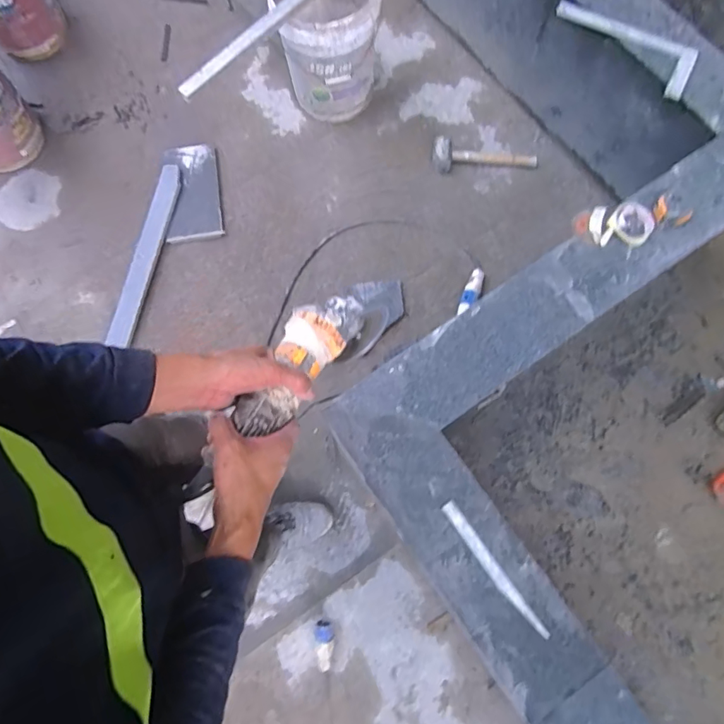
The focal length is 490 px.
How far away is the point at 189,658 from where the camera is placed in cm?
39.2

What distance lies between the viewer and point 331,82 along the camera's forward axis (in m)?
1.62

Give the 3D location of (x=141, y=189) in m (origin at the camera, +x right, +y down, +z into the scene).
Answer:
(-0.778, -0.607, 1.721)

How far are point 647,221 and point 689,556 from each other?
1105 mm

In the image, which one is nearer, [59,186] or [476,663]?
[476,663]

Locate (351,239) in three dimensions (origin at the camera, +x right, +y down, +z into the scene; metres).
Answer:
(-0.035, -0.414, 1.646)

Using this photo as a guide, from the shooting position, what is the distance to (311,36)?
4.689 ft

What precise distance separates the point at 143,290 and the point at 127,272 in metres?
0.08

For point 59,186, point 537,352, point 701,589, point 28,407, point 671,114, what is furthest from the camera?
point 59,186

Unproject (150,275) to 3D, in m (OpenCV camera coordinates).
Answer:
(-0.704, -0.287, 1.627)

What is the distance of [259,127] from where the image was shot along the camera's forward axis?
180.9 cm

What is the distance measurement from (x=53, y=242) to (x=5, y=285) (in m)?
0.22

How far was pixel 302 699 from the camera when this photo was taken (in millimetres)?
1300

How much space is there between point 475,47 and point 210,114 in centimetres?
101.9

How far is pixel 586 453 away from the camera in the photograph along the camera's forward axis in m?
1.62

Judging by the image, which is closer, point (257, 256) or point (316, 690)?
point (316, 690)

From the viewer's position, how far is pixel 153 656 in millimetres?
340

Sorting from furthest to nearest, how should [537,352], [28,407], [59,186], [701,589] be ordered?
[59,186] → [701,589] → [537,352] → [28,407]

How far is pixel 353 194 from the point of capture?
1667 millimetres

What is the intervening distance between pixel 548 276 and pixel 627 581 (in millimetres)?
1053

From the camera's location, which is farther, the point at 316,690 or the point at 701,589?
the point at 701,589

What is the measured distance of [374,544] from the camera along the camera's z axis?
4.554ft

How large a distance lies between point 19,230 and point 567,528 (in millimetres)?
2124
